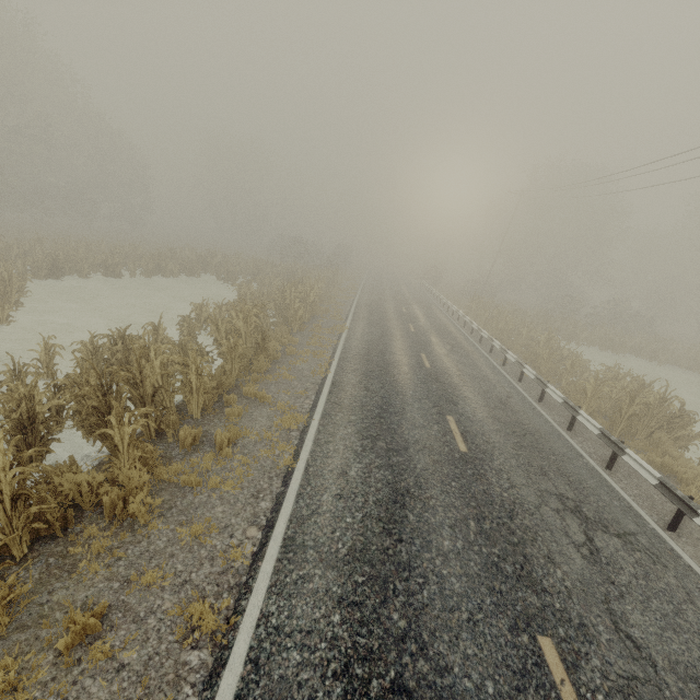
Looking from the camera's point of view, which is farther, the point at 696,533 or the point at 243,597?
the point at 696,533

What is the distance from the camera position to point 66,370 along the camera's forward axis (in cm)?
1065

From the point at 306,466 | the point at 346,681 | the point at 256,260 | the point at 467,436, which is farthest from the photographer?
the point at 256,260

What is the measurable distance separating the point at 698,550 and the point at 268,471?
27.9ft

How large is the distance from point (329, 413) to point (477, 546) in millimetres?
4614

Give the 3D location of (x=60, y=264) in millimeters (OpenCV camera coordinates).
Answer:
(-15588, -4626, 18859)

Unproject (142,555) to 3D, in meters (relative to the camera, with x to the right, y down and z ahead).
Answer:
(-2.87, 2.84, 4.84)

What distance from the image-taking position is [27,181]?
32.2m

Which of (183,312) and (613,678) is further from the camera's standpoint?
(183,312)

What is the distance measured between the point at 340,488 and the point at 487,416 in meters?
5.88

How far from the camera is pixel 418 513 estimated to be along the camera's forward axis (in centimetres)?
612

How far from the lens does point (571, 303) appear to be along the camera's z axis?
33.5 metres

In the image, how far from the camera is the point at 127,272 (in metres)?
24.8

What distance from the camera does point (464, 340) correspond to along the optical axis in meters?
19.8

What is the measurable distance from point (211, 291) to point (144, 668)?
24.1 meters

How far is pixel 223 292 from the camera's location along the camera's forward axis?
25562 mm

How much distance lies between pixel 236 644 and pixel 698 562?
26.7 feet

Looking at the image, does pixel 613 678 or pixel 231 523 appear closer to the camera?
pixel 613 678

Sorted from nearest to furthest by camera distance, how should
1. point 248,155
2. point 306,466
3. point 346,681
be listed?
point 346,681 → point 306,466 → point 248,155

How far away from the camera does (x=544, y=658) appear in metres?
4.16

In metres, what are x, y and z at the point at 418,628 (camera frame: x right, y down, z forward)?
(0.83, 3.40, 4.27)
